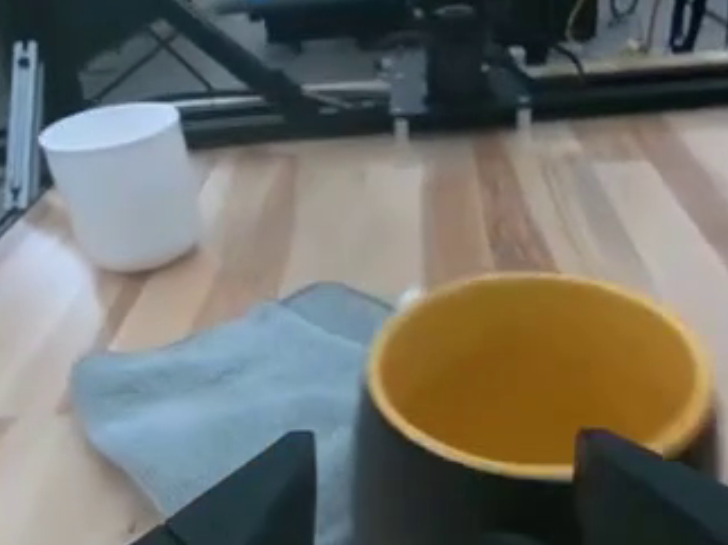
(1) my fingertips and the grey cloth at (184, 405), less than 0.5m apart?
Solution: Yes.
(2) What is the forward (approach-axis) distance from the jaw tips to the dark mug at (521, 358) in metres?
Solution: Approx. 0.116m.
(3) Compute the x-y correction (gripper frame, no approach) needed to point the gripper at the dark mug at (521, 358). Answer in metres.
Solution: 0.034m to the right; 0.032m down.
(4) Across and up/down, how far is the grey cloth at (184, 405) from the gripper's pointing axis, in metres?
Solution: 0.099m to the left; 0.095m down.
